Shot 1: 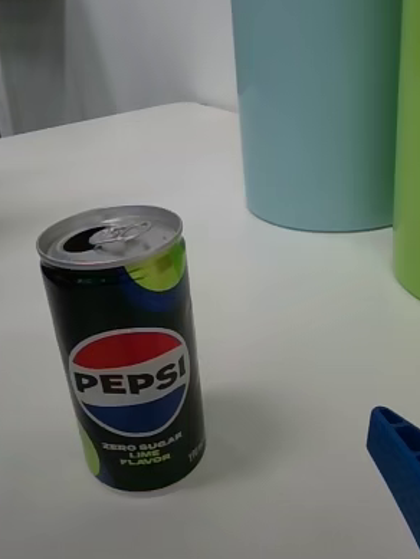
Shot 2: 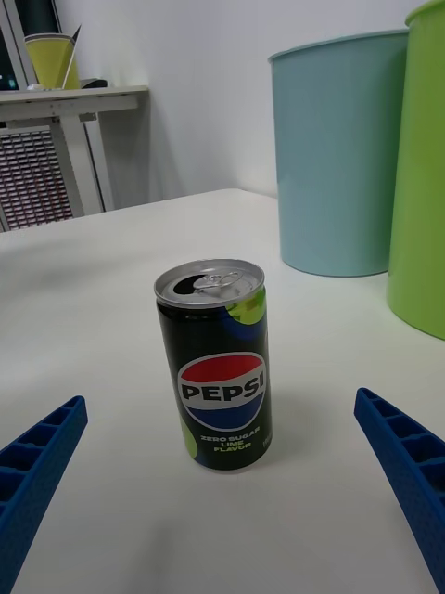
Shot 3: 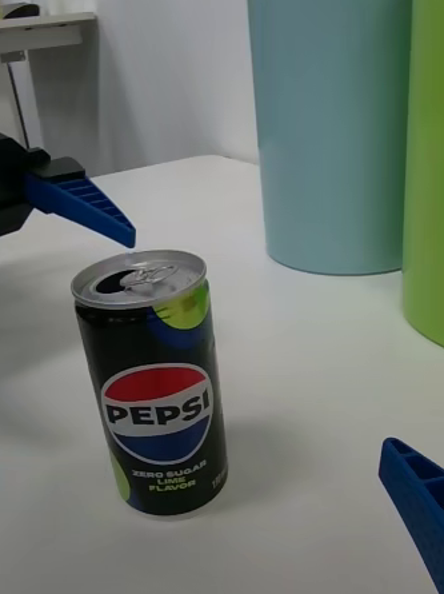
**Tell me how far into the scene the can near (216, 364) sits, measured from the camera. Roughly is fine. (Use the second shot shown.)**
Roughly 16 centimeters

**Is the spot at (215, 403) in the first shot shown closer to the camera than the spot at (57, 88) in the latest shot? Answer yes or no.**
Yes

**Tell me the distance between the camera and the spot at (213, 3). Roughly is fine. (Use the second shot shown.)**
Roughly 84 centimeters

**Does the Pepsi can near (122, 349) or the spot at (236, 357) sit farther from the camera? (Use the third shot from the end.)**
The spot at (236, 357)

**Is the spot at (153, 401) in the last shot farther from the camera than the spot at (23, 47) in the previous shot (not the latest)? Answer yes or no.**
No

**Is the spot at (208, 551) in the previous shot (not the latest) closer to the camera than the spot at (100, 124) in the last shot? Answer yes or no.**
Yes

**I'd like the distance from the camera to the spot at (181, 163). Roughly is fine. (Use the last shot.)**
Roughly 94 centimeters

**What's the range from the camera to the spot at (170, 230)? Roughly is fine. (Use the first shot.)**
Roughly 19 centimeters

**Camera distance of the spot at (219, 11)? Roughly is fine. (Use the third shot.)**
Roughly 87 centimeters

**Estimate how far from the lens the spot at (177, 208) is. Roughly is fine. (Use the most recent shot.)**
Roughly 67 centimeters

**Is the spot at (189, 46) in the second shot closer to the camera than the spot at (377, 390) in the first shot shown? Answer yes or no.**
No

